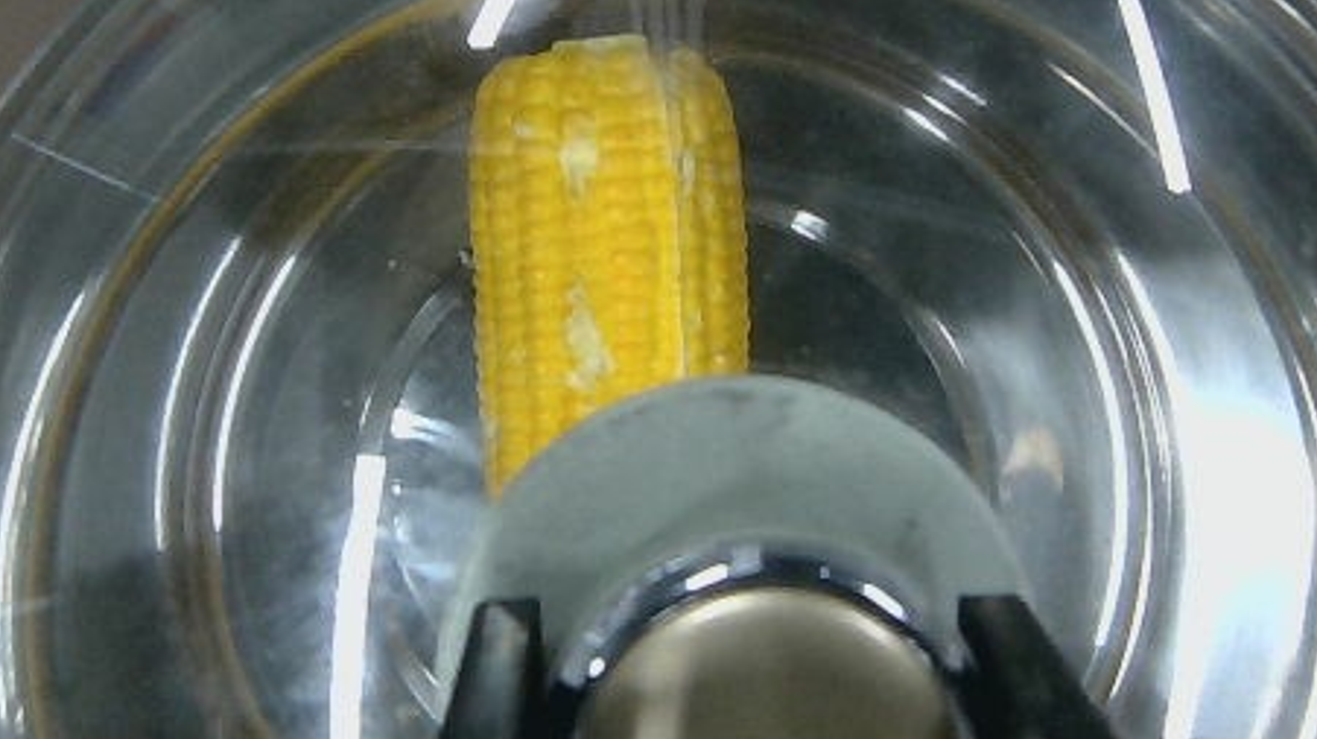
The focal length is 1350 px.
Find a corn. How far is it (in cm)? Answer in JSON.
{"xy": [600, 246], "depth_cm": 23.0}
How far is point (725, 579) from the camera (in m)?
0.134
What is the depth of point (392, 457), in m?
0.271
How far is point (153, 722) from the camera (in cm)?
22.3
